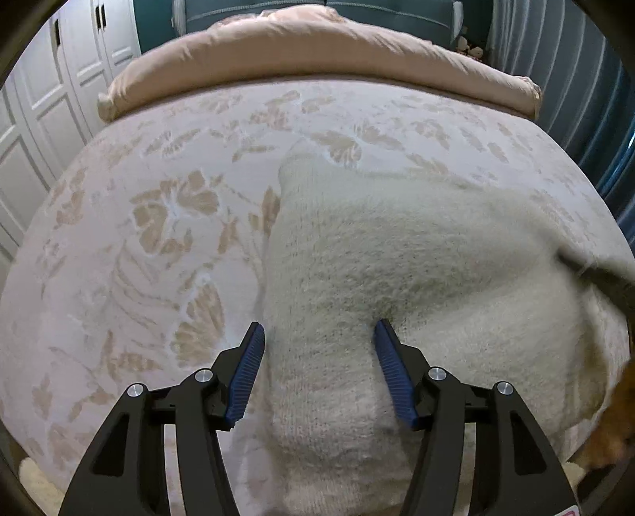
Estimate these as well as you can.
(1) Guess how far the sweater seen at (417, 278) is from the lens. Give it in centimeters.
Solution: 12.7 centimeters
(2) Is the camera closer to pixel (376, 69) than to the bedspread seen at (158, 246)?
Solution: No
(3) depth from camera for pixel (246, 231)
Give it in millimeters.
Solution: 229 millimeters
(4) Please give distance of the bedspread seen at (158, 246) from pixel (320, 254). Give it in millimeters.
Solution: 189 millimeters
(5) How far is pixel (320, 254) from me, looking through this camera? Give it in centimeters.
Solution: 13.6 centimeters
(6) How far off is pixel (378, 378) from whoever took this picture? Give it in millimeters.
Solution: 103 millimeters
